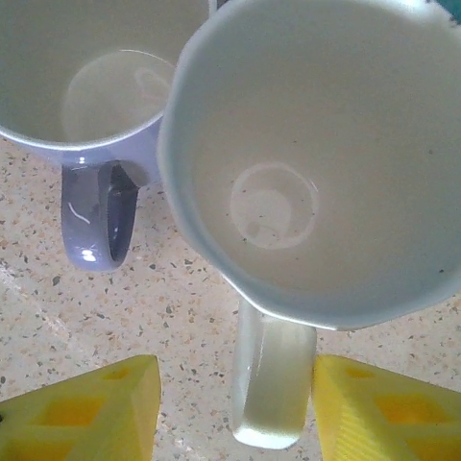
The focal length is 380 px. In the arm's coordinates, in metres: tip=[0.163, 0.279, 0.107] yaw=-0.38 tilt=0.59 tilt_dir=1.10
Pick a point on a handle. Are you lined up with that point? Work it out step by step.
Handle: pixel (99, 192)
Where the gripper would land: (235, 374)
Gap right in the picture ≈ -0.041 m
Gap up in the picture ≈ 0.052 m
Picture right, in the arm's axes = (cos(yaw), sin(yaw)) = (cos(-0.38), sin(-0.38)) = (0.929, -0.371)
Picture up, in the arm's axes = (-sin(yaw), cos(yaw)) = (0.371, 0.929)
Move = gap right × picture right + gap up × picture up = -0.041 × (0.929, -0.371) + 0.052 × (0.371, 0.929) = (-0.019, 0.064) m
Goal = tip + move = (0.163, 0.279) + (-0.019, 0.064) = (0.144, 0.343) m
Distance to move = √((-0.019)² + 0.064²) = 0.067 m
Lined up (within 0.02 m)? 0.067 ≥ 0.02, so no
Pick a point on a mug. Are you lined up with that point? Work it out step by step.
Mug: pixel (338, 141)
Where the gripper would land: (235, 374)
Gap right in the picture ≈ 0.036 m
Gap up in the picture ≈ 0.068 m
Picture right, in the arm's axes = (cos(yaw), sin(yaw)) = (cos(-0.38), sin(-0.38)) = (0.929, -0.371)
Picture up, in the arm's axes = (-sin(yaw), cos(yaw)) = (0.371, 0.929)
Move = gap right × picture right + gap up × picture up = 0.036 × (0.929, -0.371) + 0.068 × (0.371, 0.929) = (0.059, 0.050) m
Goal = tip + move = (0.163, 0.279) + (0.059, 0.050) = (0.222, 0.329) m
Distance to move = √(0.059² + 0.050²) = 0.077 m
Lined up (within 0.02 m)? 0.077 ≥ 0.02, so no
